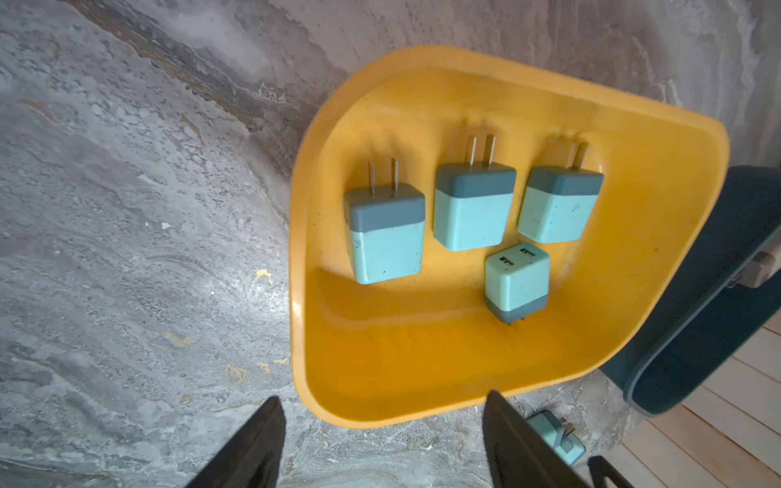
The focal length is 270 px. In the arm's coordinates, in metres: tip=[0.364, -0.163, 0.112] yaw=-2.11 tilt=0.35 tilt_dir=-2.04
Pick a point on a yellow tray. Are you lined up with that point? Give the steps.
Yellow tray: pixel (402, 348)
Where the gripper would land: (333, 271)
Error right in the picture ≈ 0.040 m
Error up in the picture ≈ -0.053 m
Picture right, in the arm's axes = (cos(yaw), sin(yaw)) = (cos(-2.11), sin(-2.11)) = (-0.513, -0.858)
Picture up, in the arm's axes = (-sin(yaw), cos(yaw)) = (0.858, -0.513)
Move = error right * picture right + error up * picture up = 0.040 * (-0.513, -0.858) + (-0.053) * (0.858, -0.513) = (-0.066, -0.007) m
New position = tip + move = (0.364, -0.163) + (-0.066, -0.007) = (0.298, -0.170) m
Distance to move = sqrt((-0.066)^2 + (-0.007)^2) = 0.066 m
Lined up (within 0.02 m)? 0.066 >= 0.02, so no
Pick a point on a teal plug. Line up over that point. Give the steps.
Teal plug: pixel (383, 210)
Where the gripper would land: (333, 271)
Error right in the picture ≈ 0.024 m
Error up in the picture ≈ 0.044 m
Picture right, in the arm's axes = (cos(yaw), sin(yaw)) = (cos(-2.11), sin(-2.11)) = (-0.513, -0.858)
Picture up, in the arm's axes = (-sin(yaw), cos(yaw)) = (0.858, -0.513)
Move = error right * picture right + error up * picture up = 0.024 * (-0.513, -0.858) + 0.044 * (0.858, -0.513) = (0.025, -0.043) m
New position = tip + move = (0.364, -0.163) + (0.025, -0.043) = (0.389, -0.206) m
Distance to move = sqrt(0.025^2 + (-0.043)^2) = 0.050 m
Lined up to begin with (within 0.02 m)? 0.050 >= 0.02, so no
